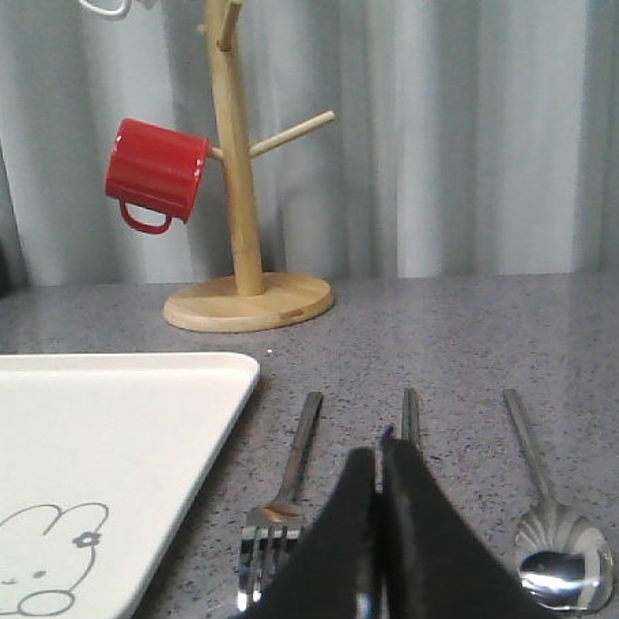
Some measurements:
the chopsticks at (410, 410) left/right from fingers	Right 1.8cm.
left/right shift for the spoon at (562, 555)	Right 6.9cm.
gripper tip distance to the fork at (283, 505)	17.9cm.
remaining stroke from the fingertips to the tray at (78, 436)	23.2cm.
left/right shift for the tray at (78, 436)	Left 17.0cm.
the spoon at (562, 555) along-axis offset from the gripper tips	11.1cm.
depth reading for the chopsticks at (410, 410)	39.5cm.
